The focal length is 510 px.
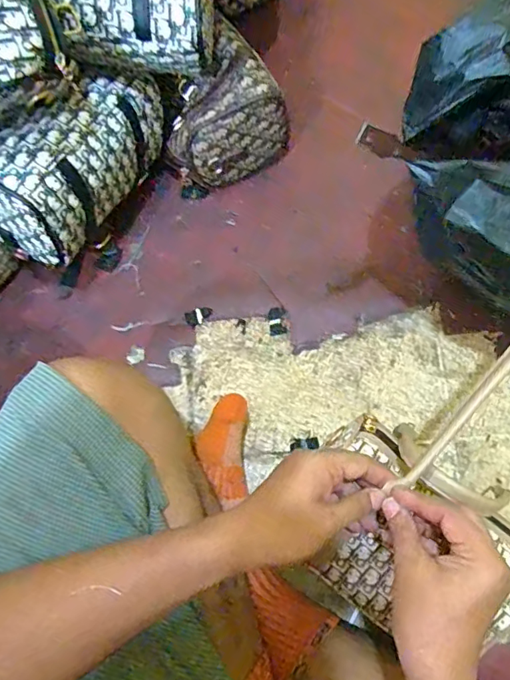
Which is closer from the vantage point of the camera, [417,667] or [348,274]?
[417,667]

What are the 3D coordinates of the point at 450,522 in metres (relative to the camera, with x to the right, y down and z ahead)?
(0.138, 0.129, 0.337)

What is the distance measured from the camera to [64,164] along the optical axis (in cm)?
54.5

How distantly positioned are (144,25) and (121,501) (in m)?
0.443

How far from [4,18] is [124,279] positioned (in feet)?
0.976

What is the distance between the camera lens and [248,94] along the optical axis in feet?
1.977

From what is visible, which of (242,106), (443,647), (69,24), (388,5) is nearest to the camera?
(443,647)

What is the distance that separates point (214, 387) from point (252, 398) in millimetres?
47

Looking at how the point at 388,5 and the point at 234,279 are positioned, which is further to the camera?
the point at 388,5

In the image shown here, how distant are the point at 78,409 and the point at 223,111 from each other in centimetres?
39.3

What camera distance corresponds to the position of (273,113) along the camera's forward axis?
24.98 inches

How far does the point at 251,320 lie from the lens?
64.8cm

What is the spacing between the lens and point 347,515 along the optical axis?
0.368 metres

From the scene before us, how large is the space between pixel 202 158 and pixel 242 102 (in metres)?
0.084

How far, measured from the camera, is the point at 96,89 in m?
0.578

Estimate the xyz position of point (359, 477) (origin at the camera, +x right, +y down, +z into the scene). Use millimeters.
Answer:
(83, 109, 387)

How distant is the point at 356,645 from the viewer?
46.0 centimetres

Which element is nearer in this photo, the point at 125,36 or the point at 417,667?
the point at 417,667

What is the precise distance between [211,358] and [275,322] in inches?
3.60

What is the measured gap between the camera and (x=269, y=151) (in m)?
0.682

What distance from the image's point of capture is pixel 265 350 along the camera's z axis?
63.5 cm

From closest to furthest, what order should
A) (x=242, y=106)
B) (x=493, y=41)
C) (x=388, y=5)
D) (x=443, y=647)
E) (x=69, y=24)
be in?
(x=443, y=647)
(x=493, y=41)
(x=69, y=24)
(x=242, y=106)
(x=388, y=5)

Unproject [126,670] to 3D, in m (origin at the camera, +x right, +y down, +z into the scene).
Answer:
(-0.094, 0.247, 0.378)
